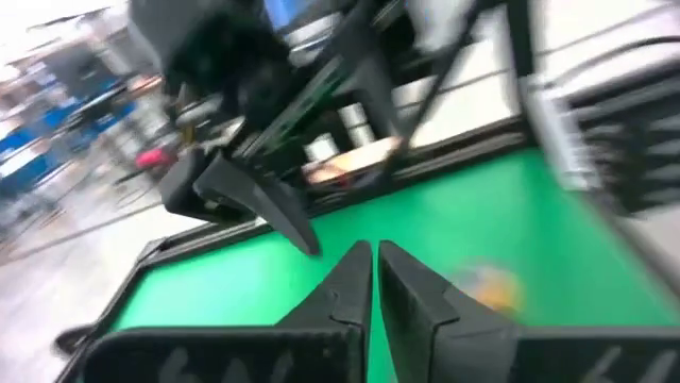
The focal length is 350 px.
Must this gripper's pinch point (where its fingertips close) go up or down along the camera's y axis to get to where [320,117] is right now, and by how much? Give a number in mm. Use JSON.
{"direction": "up", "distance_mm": 68}

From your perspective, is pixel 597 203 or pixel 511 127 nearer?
pixel 597 203

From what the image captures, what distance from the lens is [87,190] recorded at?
16.032ft

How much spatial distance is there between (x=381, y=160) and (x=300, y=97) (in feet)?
1.33

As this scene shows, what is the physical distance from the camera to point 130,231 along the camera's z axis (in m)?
3.22

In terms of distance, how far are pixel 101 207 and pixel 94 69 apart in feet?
5.21

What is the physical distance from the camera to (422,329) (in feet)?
0.21

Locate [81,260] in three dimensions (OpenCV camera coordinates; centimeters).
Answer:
(-243.0, 60.7, 316.1)

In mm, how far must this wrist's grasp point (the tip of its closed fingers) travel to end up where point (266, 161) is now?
123

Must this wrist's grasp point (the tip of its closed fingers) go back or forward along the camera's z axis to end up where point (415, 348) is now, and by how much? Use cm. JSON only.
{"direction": "back", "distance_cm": 4.3}

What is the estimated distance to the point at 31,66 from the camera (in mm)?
4136

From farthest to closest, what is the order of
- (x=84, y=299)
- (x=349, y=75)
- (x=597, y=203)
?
(x=84, y=299), (x=597, y=203), (x=349, y=75)

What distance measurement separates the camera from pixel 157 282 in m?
0.62

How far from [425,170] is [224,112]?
38.6cm

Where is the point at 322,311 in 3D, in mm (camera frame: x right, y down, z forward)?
(-4, 21, 62)

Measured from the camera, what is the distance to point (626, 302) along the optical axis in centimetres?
28.8

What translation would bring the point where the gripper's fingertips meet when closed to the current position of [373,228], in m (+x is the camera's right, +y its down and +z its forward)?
(0.034, 0.029, 0.388)

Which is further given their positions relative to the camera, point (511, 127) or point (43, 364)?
point (43, 364)

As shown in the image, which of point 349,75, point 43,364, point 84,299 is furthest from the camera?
point 84,299

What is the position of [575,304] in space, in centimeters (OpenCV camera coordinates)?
(20.8, 9.8, 30.4)

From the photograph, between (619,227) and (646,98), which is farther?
(646,98)

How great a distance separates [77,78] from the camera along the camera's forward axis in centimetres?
354.0

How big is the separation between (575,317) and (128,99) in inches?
180.56

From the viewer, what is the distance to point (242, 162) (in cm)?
20.2

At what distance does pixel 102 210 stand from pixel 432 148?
4555 mm

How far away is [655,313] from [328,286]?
33.4 cm

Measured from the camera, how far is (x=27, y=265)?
3.62 m
